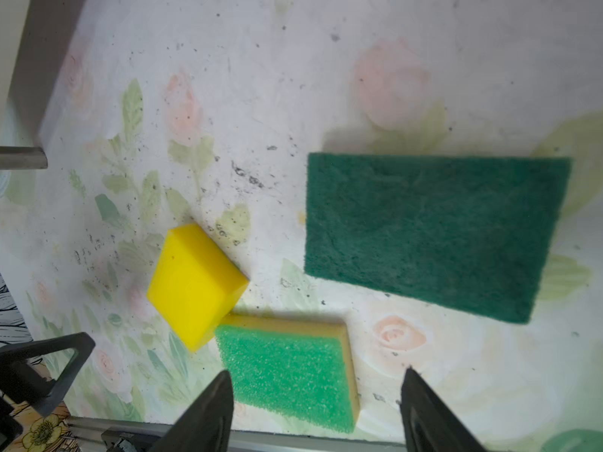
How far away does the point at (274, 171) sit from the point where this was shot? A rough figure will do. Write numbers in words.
Eighteen centimetres.
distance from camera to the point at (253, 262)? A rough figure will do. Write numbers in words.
Twenty-one centimetres.
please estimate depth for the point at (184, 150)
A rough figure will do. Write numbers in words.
Twenty-two centimetres.
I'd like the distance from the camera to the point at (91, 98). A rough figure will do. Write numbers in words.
Twenty-six centimetres.
